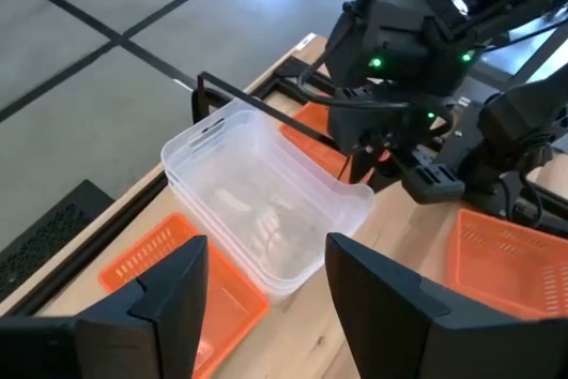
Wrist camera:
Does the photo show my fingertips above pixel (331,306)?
Yes.
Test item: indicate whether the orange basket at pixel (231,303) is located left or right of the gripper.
Confirmed: left.
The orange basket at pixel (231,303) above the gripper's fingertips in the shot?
No.
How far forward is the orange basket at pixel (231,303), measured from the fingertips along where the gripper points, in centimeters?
24.8 centimeters more.
